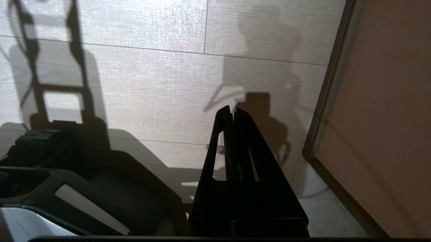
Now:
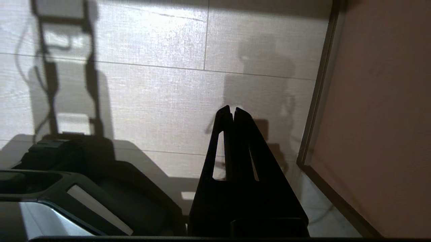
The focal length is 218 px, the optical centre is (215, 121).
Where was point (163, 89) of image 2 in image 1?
[159, 74]
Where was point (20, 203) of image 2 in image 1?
[2, 209]
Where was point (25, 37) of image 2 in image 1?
[1, 15]
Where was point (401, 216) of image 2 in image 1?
[421, 226]
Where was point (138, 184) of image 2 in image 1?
[136, 173]
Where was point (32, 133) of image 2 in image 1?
[20, 121]
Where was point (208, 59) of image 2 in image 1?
[208, 41]
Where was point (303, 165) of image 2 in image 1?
[308, 157]
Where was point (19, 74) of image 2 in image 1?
[1, 58]
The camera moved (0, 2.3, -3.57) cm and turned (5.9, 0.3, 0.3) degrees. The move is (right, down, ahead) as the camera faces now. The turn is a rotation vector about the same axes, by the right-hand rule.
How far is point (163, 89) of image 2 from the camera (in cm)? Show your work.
Match in image 1: (159, 74)
Lens distortion: small
Without the rotation = (159, 74) rotated by (-5.9, -0.3, -0.3) degrees = (159, 97)
Parallax in y = 97 - 89 = 8 px, too small to triangulate
Depth by eye ≈ 47.8 cm
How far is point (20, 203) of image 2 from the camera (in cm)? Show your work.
Match in image 1: (2, 209)
Lens distortion: small
Without the rotation = (2, 209) rotated by (-5.9, -0.3, -0.3) degrees = (-10, 238)
Parallax in y = 238 - 203 = 35 px
Pixels from centre = 238 - 121 = 117 px
Depth = (focal length * move down - pixels from centre * move ahead) / parallax = (218 * 2.3 - 117 * (-3.57)) / 35 = (501.4 - (-417.69)) / 35 = 919.09 / 35 = 26.3 cm
